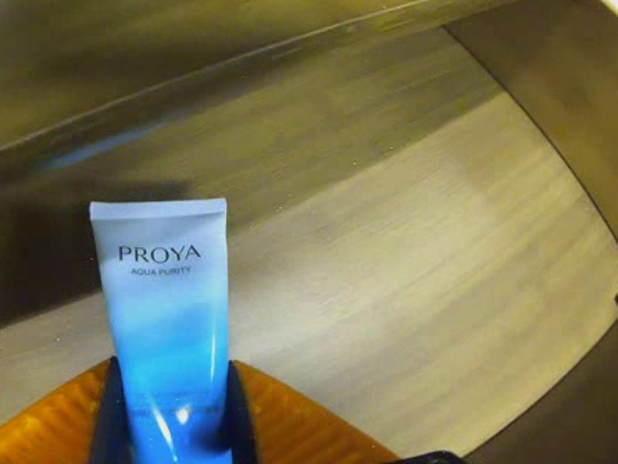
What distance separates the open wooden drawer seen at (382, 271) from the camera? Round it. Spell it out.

Nineteen centimetres

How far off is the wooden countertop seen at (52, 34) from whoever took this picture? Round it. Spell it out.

Eight centimetres

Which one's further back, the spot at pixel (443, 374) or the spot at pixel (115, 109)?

The spot at pixel (443, 374)

